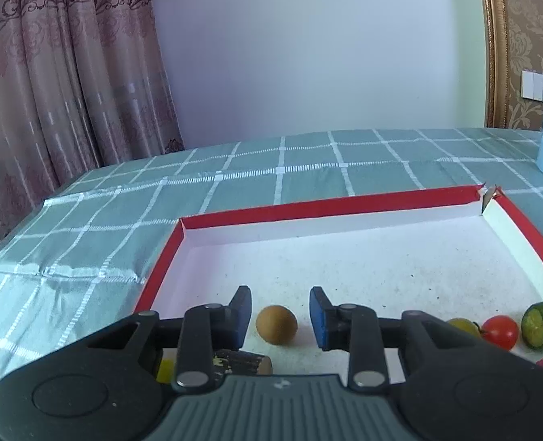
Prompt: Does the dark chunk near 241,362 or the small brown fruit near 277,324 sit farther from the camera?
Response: the small brown fruit

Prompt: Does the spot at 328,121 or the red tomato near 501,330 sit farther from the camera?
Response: the spot at 328,121

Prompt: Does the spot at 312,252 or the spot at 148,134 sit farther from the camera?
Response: the spot at 148,134

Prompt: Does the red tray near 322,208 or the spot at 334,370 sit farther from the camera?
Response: the red tray near 322,208

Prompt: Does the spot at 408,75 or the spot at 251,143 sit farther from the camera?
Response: the spot at 408,75

